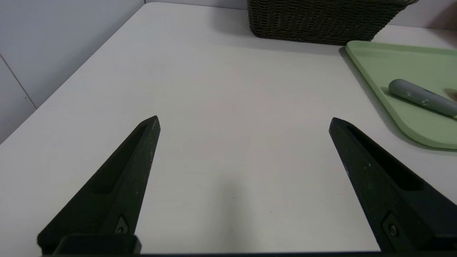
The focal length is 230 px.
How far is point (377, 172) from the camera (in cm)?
8.4
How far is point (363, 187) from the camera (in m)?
0.094
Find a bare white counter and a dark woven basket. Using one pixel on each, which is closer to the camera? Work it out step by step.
Bare white counter: at (221, 107), depth ≈ 28.2 cm
Dark woven basket: at (321, 21), depth ≈ 40.1 cm
Compare the depths: 28.2 < 40.1
Closer to the camera: bare white counter
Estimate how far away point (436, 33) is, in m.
0.535
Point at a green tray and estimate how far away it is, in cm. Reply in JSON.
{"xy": [410, 67], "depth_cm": 39.0}
